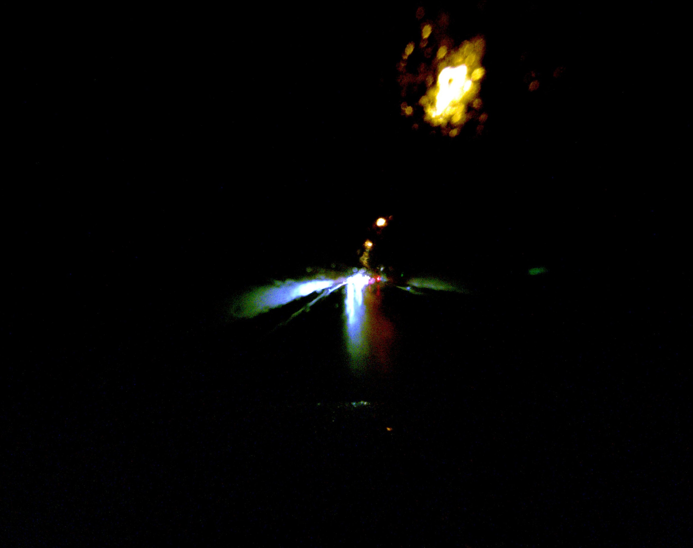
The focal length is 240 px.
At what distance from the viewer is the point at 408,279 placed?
3008cm

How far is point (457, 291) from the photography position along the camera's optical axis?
15.4 meters

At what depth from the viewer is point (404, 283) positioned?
103 feet

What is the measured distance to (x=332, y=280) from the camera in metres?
39.3

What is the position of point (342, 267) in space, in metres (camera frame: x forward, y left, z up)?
(57.57, 1.25, 2.15)

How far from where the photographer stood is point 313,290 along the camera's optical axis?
70.1 ft

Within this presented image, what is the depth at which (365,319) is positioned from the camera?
360 inches

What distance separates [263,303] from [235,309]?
235 centimetres

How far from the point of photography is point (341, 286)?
36.4 meters

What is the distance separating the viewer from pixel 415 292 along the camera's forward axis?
19.7 m

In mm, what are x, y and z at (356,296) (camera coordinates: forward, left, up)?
(18595, -631, -1479)

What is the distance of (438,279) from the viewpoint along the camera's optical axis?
19.2 m

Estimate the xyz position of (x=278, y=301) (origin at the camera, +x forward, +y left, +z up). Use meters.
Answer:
(11.47, 3.28, -1.17)

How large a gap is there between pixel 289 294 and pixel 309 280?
688 centimetres
